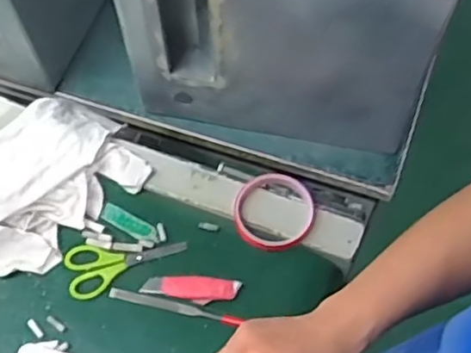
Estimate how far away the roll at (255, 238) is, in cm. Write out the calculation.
Edges: (232, 213), (316, 213)
Actual size ≈ 9.1 cm
Size in pixels = 316 − 232 = 84 px
Focal length ≈ 630 px
Distance = focal length × actual size / size in pixels = 630 × 9.1 / 84 = 68.2 cm
